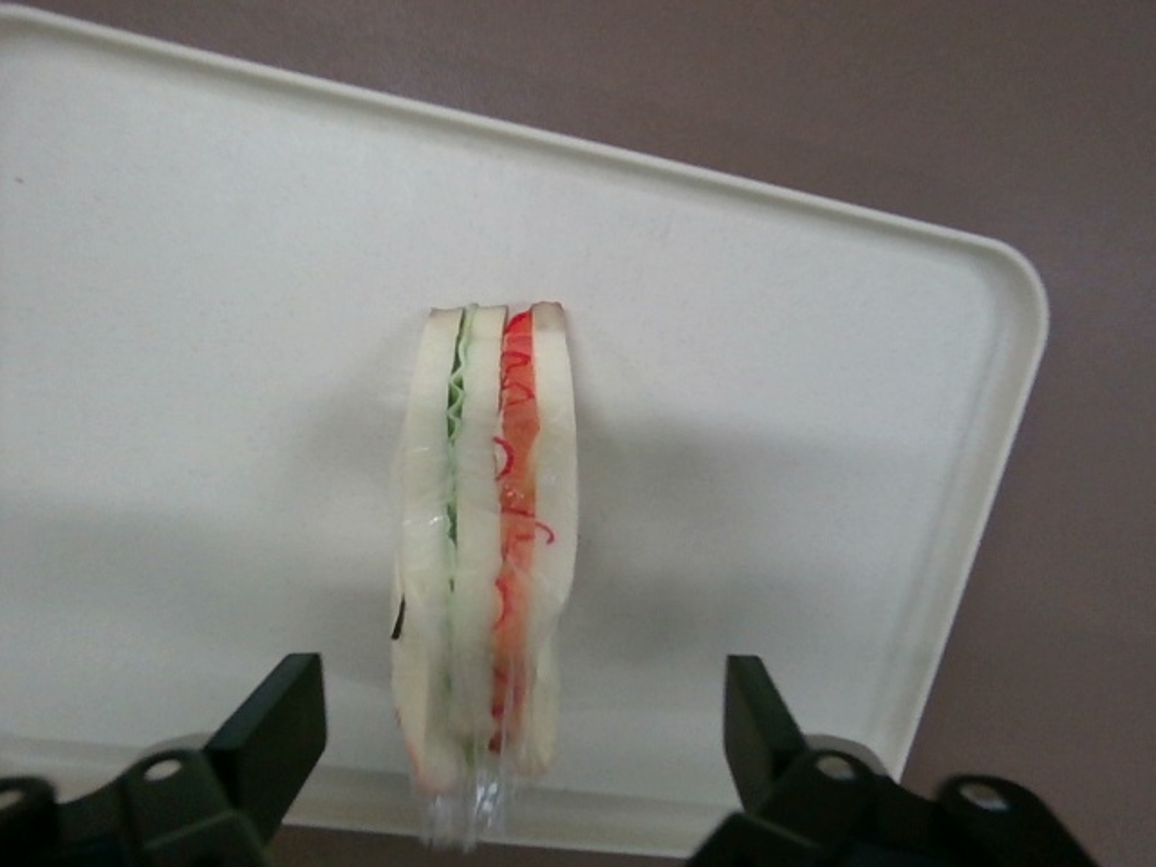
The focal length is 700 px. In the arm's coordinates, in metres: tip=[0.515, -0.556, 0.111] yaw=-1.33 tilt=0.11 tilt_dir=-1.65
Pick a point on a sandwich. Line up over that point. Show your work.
Sandwich: pixel (486, 578)
Spot straight below the gripper: (529, 644)
Gap right in the picture ≈ -0.010 m
Gap up in the picture ≈ 0.014 m
Picture right, in the arm's axes = (cos(yaw), sin(yaw)) = (cos(-1.33), sin(-1.33)) = (0.238, -0.971)
Picture up, in the arm's axes = (-sin(yaw), cos(yaw)) = (0.971, 0.238)
Move = gap right * picture right + gap up * picture up = -0.010 * (0.238, -0.971) + 0.014 * (0.971, 0.238) = (0.011, 0.013) m
Target = tip + move = (0.515, -0.556) + (0.011, 0.013) = (0.526, -0.543) m
Length of the move = sqrt(0.011^2 + 0.013^2) = 0.017 m
Lined up to begin with (within 0.02 m)? 0.017 < 0.02, so yes
